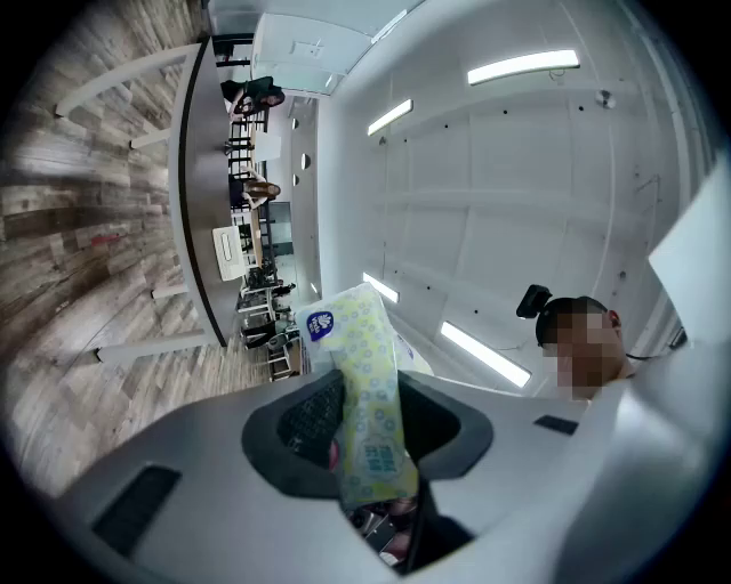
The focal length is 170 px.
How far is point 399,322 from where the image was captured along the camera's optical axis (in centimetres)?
419.9

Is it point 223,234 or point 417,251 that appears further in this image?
point 417,251

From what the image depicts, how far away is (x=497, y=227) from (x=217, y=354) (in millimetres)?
4266

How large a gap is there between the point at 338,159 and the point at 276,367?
24.035 feet

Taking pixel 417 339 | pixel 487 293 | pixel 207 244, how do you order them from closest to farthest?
pixel 207 244, pixel 487 293, pixel 417 339

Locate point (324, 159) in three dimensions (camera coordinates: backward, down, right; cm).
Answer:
(-348.6, -307.8, -94.9)

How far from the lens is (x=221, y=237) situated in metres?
0.635

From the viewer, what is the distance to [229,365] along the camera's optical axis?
6.908 feet

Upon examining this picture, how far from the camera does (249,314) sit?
425.7 centimetres

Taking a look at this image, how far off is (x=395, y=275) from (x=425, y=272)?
3.114 ft

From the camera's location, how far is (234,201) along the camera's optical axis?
2173mm

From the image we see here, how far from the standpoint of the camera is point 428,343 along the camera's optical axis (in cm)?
343.1

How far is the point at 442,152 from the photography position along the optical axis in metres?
2.399

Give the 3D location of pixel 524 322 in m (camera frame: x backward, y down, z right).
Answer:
(-1.902, 0.480, 2.255)

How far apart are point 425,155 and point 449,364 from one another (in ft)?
13.344

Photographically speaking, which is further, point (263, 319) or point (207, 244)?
point (263, 319)

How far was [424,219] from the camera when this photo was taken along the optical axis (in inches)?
125.34

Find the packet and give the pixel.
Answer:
(362,399)
